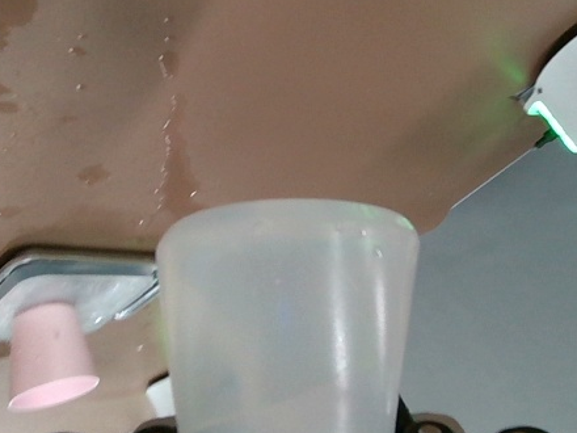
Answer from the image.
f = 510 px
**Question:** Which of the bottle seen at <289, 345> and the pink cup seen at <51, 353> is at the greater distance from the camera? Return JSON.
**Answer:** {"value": "pink cup"}

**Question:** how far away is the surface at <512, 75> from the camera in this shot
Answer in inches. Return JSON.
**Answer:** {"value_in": 21.0}

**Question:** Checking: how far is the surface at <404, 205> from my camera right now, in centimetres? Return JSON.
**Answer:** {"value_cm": 77.6}

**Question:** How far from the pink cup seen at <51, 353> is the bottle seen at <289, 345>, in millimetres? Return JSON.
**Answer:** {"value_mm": 458}

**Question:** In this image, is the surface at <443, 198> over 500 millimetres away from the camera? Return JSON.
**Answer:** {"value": true}

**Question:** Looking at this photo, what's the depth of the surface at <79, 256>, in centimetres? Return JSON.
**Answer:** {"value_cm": 52.2}

